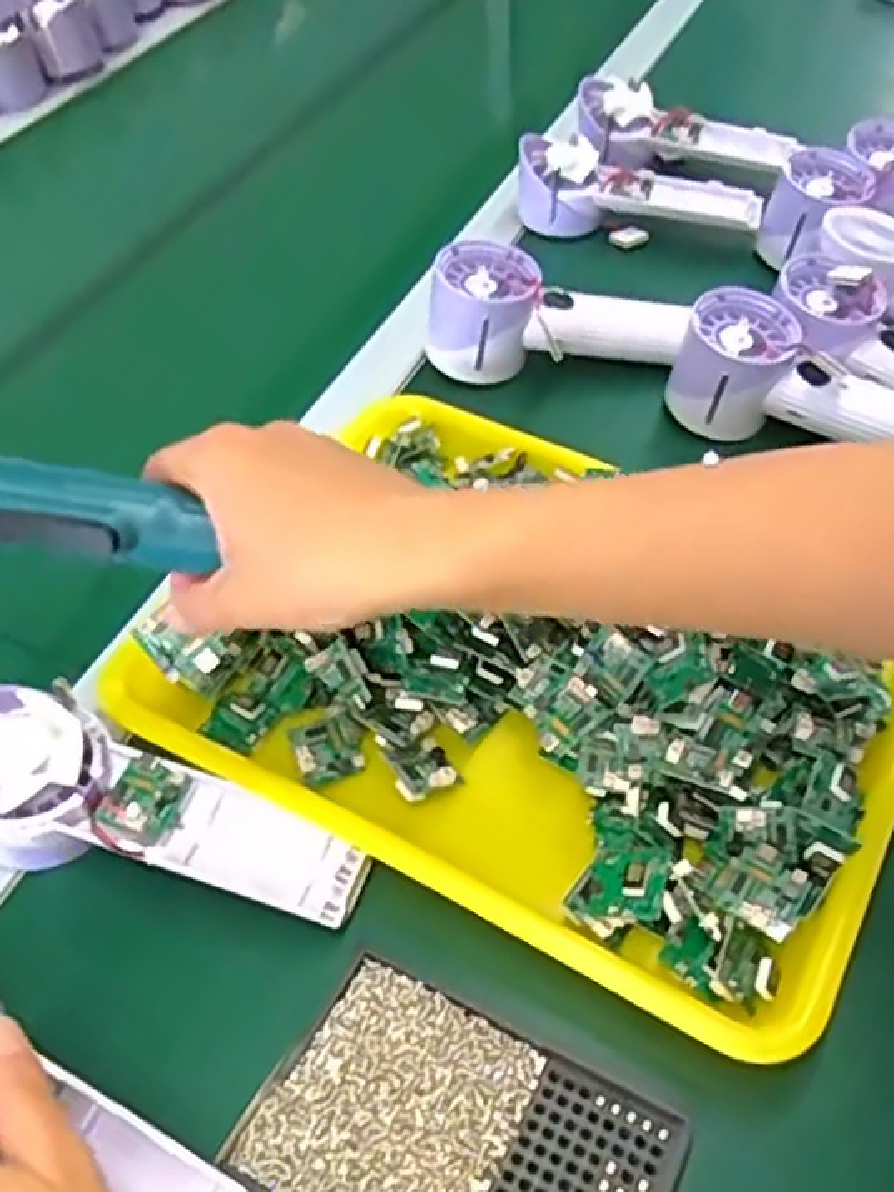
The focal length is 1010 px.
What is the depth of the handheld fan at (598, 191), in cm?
73.2
